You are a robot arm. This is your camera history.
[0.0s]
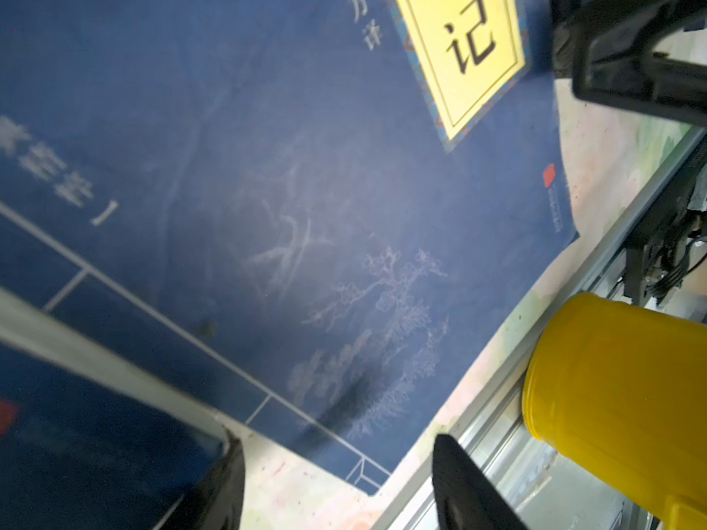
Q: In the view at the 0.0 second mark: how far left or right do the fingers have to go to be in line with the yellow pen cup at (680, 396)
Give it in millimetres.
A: 144 mm to the right
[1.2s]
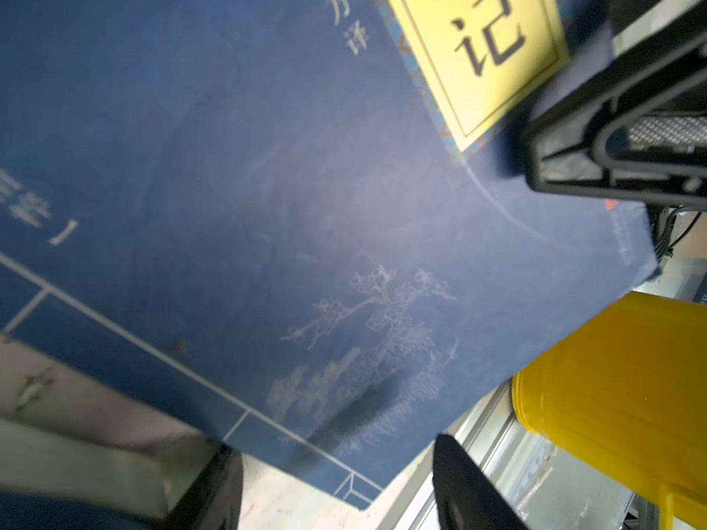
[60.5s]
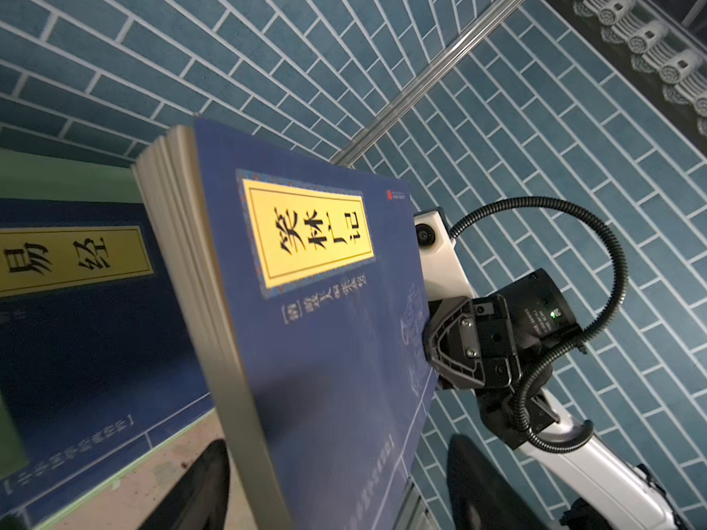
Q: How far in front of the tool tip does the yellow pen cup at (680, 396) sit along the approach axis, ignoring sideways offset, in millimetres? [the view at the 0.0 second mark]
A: 39 mm
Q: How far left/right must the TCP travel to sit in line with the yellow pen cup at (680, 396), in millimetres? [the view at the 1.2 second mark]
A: 135 mm to the right
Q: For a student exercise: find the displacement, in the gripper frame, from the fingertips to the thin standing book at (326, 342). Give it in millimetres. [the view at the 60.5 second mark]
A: 2 mm to the left; 10 mm up; 30 mm forward
